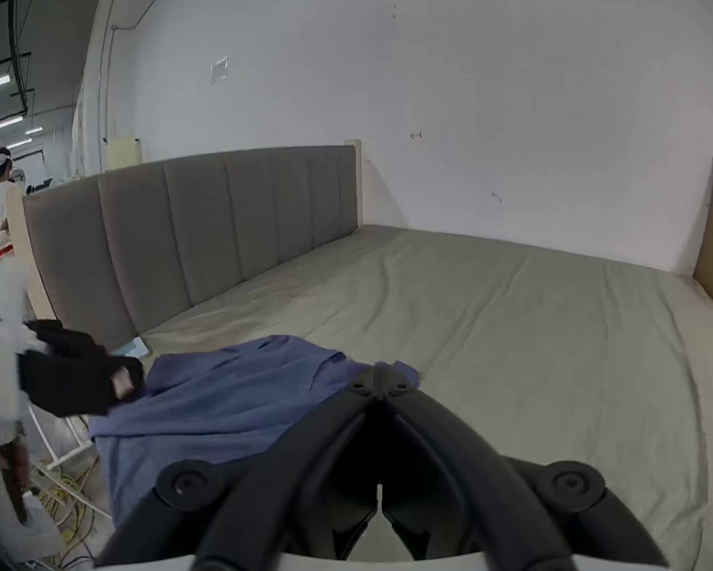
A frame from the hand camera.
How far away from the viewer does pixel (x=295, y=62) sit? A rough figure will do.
About 105 centimetres
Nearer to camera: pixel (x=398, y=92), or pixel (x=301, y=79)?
Pixel (x=398, y=92)
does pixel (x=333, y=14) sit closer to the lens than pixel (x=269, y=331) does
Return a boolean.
False
